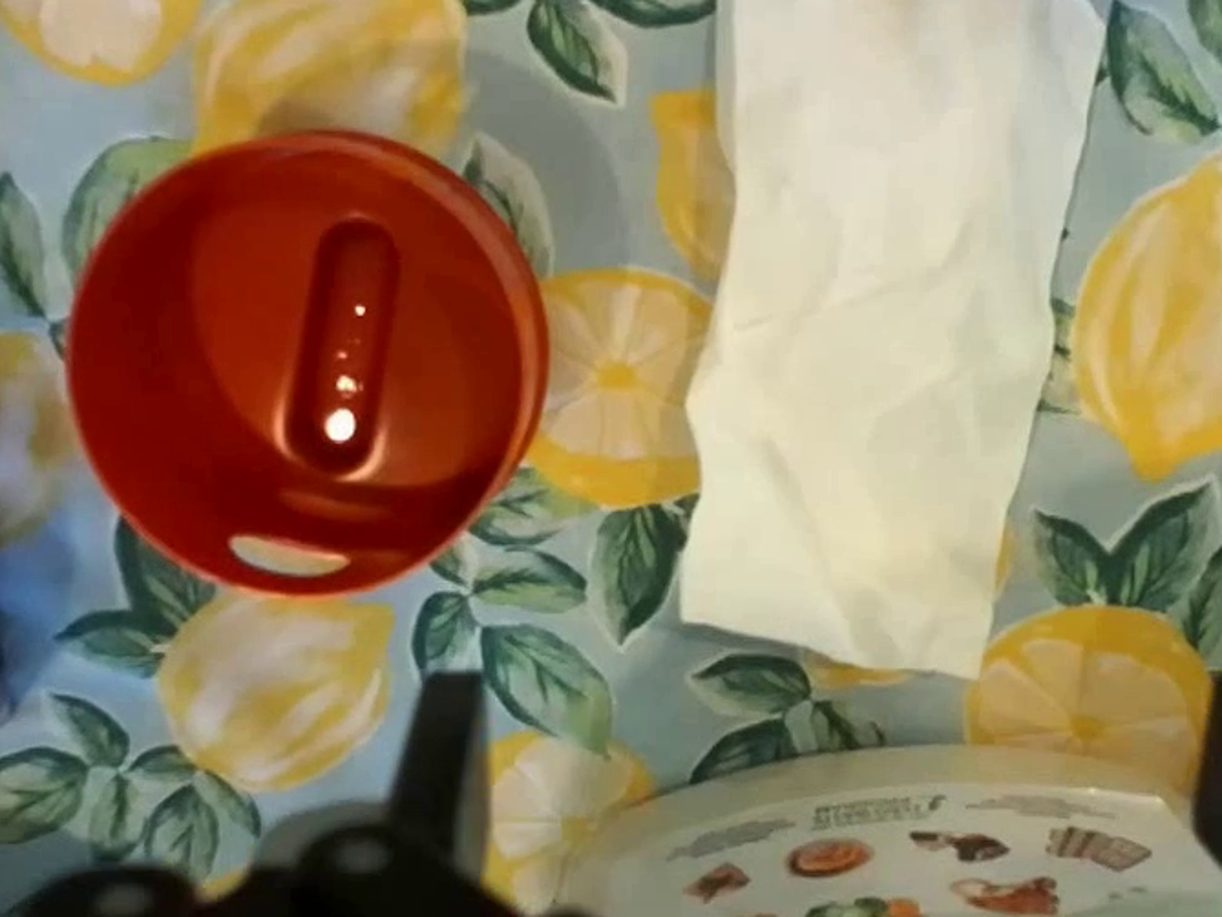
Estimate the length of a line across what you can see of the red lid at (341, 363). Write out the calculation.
True size ≈ 12.4 cm
Edge pixels: (68, 363), (545, 363)
Size in pixels = 545 − 68 = 477 px
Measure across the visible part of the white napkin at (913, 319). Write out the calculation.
True size ≈ 9.6 cm
Edge pixels: (716, 297), (1050, 335)
Size in pixels = √((1050 − 716)² + (335 − 297)²) = 336 px
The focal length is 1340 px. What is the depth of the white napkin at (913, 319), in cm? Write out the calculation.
Distance = focal length × true size / size in pixels = 1340 × 9.6 / 336 = 38.3 cm
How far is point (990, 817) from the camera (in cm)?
36.2
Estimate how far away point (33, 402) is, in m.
0.421
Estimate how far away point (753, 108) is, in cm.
36.6
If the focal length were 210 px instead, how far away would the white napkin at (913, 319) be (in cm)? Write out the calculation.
Distance = focal length × true size / size in pixels = 210 × 9.6 / 336 = 6.0 cm
